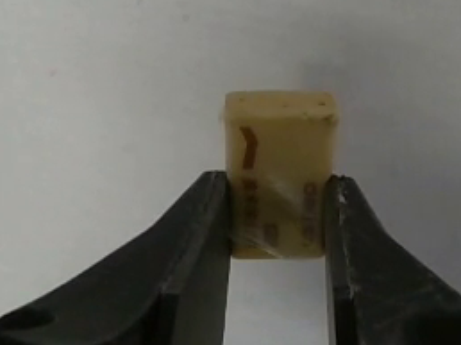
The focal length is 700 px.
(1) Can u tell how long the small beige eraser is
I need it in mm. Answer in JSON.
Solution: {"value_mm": 35}
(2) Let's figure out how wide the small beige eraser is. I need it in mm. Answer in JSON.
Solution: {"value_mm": 21}
